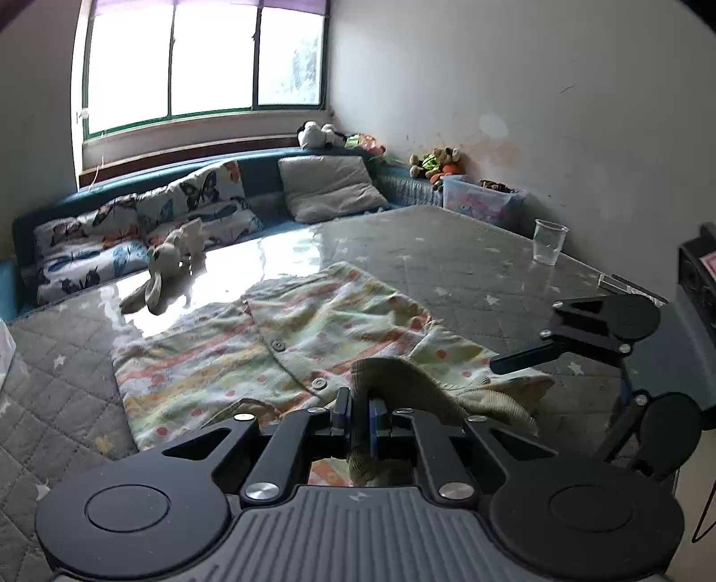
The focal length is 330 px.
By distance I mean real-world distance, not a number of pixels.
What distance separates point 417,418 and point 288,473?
0.186 ft

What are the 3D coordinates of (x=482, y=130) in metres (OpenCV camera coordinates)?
(0.714, -1.082, 1.648)

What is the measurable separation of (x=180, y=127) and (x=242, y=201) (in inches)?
37.52

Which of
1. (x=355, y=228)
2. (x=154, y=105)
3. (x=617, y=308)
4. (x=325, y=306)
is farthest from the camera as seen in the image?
(x=154, y=105)

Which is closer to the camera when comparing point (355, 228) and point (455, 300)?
point (455, 300)

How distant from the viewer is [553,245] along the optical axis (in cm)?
53.6

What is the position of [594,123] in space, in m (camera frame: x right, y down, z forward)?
(1.149, -0.944, 1.133)

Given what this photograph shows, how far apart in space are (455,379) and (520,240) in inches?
20.53

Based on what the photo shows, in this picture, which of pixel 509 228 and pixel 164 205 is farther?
pixel 509 228

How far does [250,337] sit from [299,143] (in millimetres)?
2184

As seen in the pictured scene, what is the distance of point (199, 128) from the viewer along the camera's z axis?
1894mm

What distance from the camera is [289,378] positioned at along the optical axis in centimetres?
28.6

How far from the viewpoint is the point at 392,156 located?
2.250 m

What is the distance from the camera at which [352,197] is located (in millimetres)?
1848

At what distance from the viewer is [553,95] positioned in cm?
123.1

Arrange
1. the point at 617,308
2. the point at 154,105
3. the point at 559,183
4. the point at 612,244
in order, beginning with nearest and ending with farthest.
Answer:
1. the point at 617,308
2. the point at 612,244
3. the point at 559,183
4. the point at 154,105

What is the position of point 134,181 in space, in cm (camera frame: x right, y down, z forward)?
(-112.8, -66.6, 128.0)

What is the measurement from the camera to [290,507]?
0.052 metres

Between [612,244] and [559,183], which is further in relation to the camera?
[559,183]

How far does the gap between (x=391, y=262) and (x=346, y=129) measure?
2.491m

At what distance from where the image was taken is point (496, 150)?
1.630 meters

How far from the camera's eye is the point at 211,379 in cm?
27.7

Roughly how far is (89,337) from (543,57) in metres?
2.085
